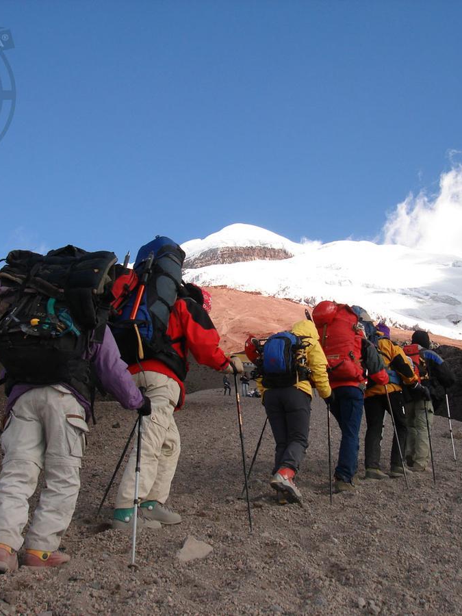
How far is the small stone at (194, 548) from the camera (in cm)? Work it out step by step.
Endpoints: (178, 549), (212, 549)
Real size ~ 24.4 cm
Apparent size = 212 - 178 = 34 px
Focal length ~ 600 px
Distance = focal length * real size / apparent size = 600 * 24.4 / 34 = 430.6 cm
